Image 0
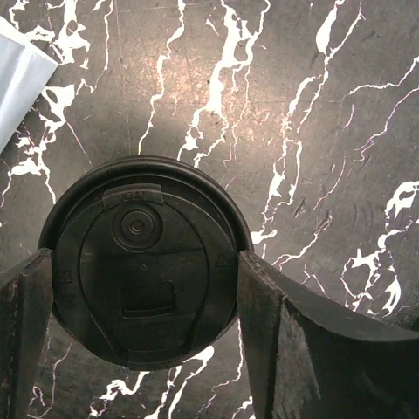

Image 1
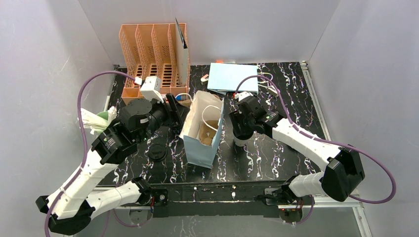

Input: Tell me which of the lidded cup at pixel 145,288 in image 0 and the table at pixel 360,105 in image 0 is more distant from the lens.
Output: table
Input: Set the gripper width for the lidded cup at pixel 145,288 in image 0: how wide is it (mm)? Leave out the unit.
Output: 82
